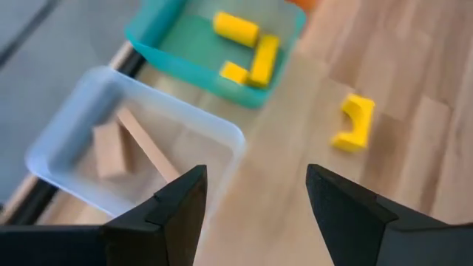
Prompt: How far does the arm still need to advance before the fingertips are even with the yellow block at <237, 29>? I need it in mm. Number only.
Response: 250

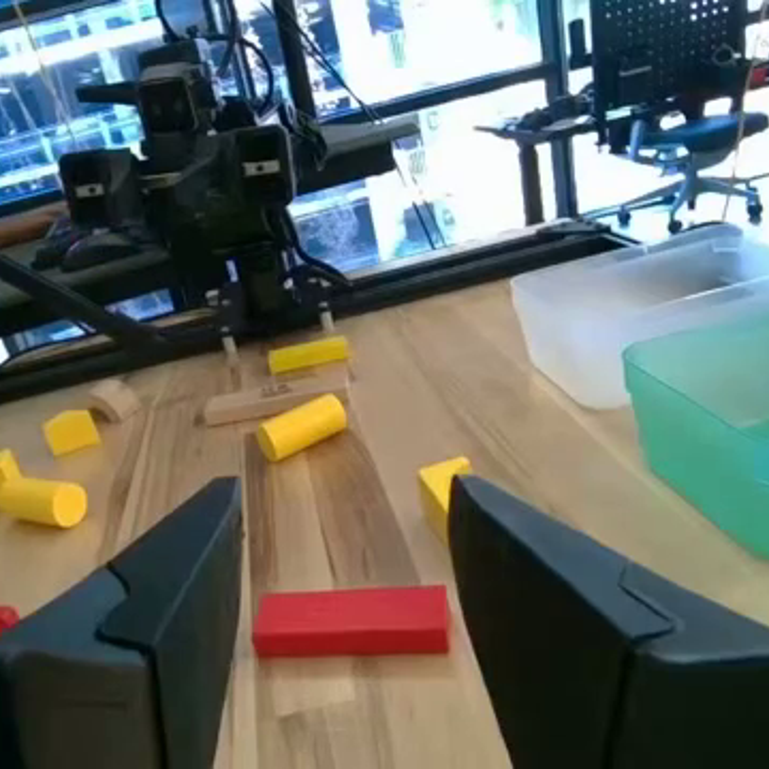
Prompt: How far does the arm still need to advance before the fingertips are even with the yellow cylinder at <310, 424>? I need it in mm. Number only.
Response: 360

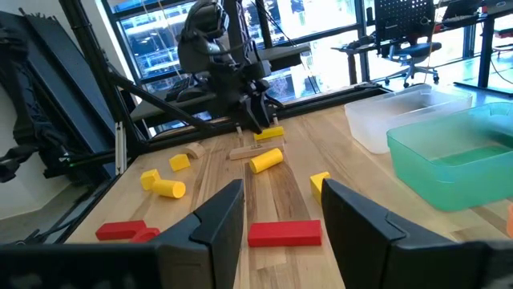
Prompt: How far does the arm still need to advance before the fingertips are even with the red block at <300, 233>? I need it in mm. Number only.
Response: 159

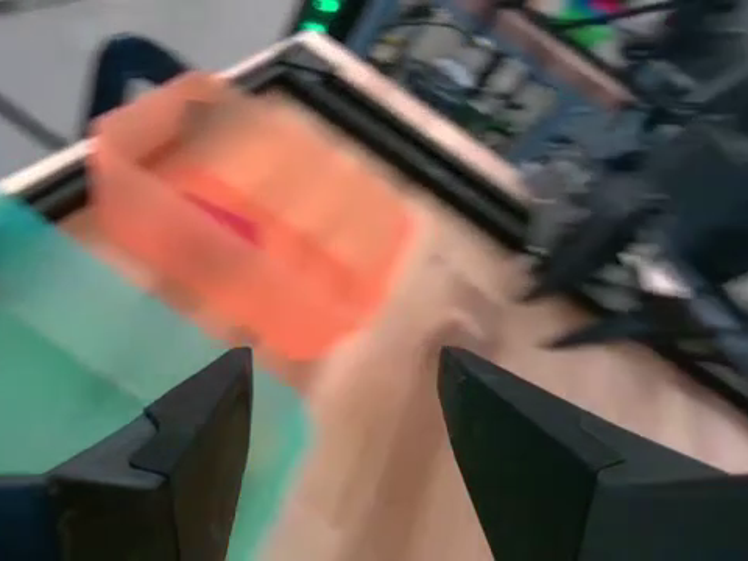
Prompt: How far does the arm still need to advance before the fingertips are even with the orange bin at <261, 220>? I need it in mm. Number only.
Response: 278

